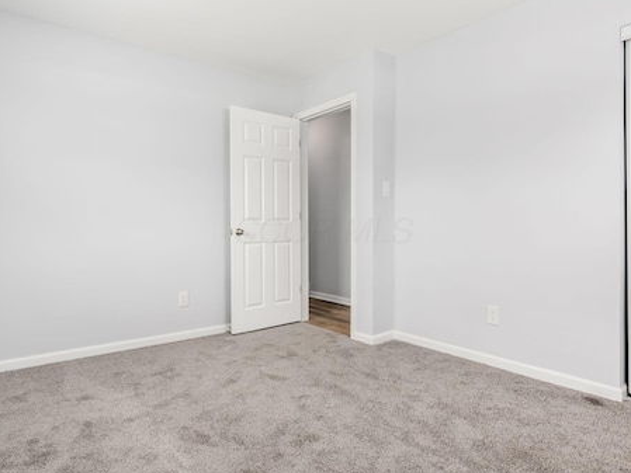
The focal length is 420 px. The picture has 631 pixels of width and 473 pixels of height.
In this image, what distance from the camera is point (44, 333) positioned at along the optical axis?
3.01 meters

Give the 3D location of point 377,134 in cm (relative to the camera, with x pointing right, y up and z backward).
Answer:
(52, 86, -347)

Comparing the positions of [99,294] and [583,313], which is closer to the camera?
[583,313]

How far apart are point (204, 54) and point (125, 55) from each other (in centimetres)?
61

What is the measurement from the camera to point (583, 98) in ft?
7.92

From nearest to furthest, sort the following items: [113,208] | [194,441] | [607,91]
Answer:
[194,441], [607,91], [113,208]

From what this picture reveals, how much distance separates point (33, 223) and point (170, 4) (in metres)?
1.77

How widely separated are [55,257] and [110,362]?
853 mm

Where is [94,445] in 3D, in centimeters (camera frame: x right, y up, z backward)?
(-98, -93, -190)

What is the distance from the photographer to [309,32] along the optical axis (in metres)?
3.16

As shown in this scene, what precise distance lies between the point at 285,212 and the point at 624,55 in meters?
2.83

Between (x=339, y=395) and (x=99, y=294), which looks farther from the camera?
(x=99, y=294)

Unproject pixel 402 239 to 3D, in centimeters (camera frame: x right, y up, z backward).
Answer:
(75, -2, -356)

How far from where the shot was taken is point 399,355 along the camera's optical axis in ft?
10.3

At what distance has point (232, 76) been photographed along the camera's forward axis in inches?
154

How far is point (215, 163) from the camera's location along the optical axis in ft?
12.5

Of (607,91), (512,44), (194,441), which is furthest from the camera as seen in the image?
(512,44)

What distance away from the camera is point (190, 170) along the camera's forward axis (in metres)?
3.67

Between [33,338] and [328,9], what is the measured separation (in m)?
3.06

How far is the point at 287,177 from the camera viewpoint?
4.11 metres

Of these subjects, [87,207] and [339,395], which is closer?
[339,395]

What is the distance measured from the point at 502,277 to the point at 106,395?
8.54 feet

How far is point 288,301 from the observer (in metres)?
4.14
